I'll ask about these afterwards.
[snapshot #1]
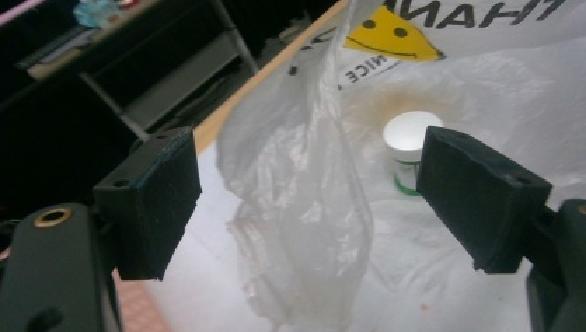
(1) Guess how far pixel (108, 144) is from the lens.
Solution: 60.1 inches.
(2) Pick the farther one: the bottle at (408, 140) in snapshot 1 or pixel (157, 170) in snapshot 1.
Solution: The bottle at (408, 140) in snapshot 1.
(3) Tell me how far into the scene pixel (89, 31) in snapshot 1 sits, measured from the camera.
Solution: 42.0 inches.
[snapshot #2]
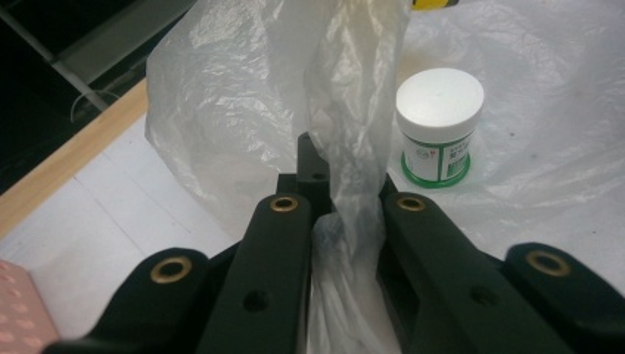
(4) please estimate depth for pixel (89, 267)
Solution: 8.7 inches.
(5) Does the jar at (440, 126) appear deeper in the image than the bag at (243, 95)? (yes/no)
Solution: No.
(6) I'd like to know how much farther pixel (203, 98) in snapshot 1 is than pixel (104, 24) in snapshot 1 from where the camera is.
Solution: 38.8 inches.
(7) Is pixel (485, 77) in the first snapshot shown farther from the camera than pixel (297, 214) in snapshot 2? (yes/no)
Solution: Yes.
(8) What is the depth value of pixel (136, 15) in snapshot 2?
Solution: 55.0 inches.
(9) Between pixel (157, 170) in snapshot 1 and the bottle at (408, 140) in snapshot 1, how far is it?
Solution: 7.0 inches.
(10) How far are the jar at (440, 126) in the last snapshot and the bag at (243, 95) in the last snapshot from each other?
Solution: 4.0 inches.
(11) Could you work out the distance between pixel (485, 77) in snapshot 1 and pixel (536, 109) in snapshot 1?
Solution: 2.4 inches.
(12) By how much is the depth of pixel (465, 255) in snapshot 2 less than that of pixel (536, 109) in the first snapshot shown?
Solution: 7.3 inches.
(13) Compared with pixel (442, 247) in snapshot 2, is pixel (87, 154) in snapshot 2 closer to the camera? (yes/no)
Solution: No.
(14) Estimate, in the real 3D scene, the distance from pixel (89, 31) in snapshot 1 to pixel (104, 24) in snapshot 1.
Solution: 2.4 inches.
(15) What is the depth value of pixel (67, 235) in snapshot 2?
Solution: 9.6 inches.
